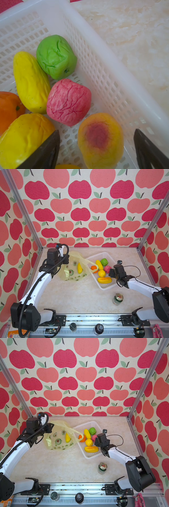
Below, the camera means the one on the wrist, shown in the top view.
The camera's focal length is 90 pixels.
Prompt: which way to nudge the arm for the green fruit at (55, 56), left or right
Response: left

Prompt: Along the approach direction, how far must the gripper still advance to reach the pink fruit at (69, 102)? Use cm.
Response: about 4.2 cm

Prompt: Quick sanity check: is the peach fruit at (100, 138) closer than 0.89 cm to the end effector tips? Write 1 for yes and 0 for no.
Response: 0

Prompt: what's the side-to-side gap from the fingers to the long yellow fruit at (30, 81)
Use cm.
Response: 10.7 cm left

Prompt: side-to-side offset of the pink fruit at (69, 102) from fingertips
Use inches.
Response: 1.4 in left

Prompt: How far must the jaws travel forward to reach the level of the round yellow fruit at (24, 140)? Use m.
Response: about 0.011 m

